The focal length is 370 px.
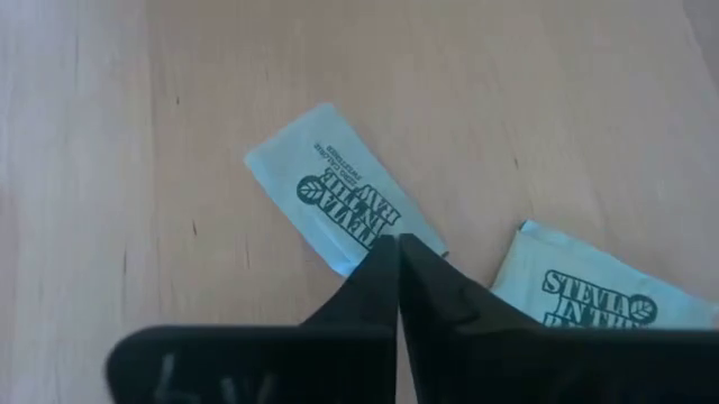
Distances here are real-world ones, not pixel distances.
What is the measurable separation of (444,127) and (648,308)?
66 millimetres

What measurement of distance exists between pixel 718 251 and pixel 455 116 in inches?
2.82

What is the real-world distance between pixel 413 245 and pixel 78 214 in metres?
0.090

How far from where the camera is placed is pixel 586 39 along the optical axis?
0.320 ft

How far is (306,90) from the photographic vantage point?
0.099 meters

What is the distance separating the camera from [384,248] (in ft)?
0.307

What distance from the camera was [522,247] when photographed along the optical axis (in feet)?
0.296

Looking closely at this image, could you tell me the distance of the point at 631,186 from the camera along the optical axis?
0.091 metres

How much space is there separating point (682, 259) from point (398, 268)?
7.0 centimetres

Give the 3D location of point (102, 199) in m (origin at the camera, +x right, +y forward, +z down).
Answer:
(-0.069, 0.097, -0.001)

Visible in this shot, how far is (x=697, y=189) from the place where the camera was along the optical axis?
90 mm

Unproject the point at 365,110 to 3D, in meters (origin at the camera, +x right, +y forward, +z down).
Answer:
(0.002, 0.097, -0.025)

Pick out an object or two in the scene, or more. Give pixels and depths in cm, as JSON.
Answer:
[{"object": "sachet", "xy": [365, 238], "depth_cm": 9.3}]

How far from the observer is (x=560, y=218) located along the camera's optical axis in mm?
91

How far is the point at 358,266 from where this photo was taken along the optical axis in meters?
0.088
